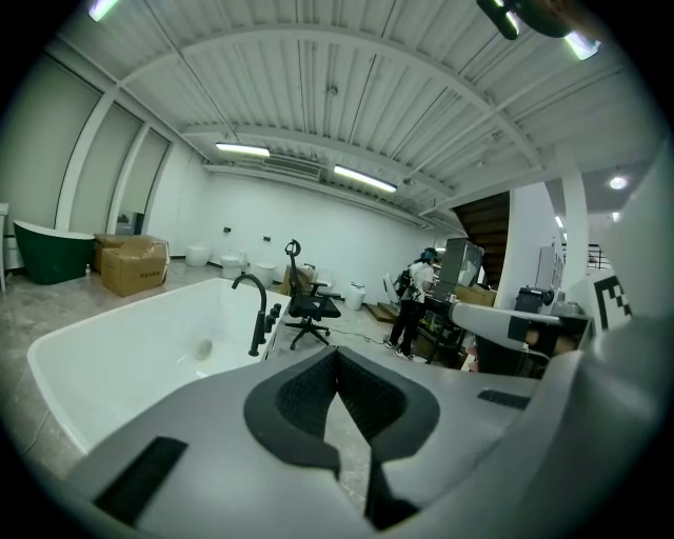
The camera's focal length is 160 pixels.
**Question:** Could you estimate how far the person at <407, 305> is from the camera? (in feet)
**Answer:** Seen from the camera, the person at <407, 305> lies at a depth of 7.0 ft.

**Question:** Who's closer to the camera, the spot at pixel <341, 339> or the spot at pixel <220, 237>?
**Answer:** Out of the spot at pixel <341, 339> and the spot at pixel <220, 237>, closest to the camera is the spot at pixel <341, 339>.

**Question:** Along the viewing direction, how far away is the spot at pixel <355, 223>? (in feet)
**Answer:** From where the picture was taken, the spot at pixel <355, 223> is about 13.2 ft away.

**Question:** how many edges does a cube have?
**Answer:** 12 edges

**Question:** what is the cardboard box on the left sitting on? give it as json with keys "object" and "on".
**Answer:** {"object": "cardboard box", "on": "floor"}

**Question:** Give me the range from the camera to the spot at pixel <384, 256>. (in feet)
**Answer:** Measured from the camera, the spot at pixel <384, 256> is 13.8 ft away.

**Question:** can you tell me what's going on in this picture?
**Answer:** it's a wide fisheye view from a gripper in a big white room with a metal-ribbed ceiling, showing bathroom fixtures, boxes, an office chair and someone standing near some equipment.

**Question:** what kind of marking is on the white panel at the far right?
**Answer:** a blocky black and white pattern

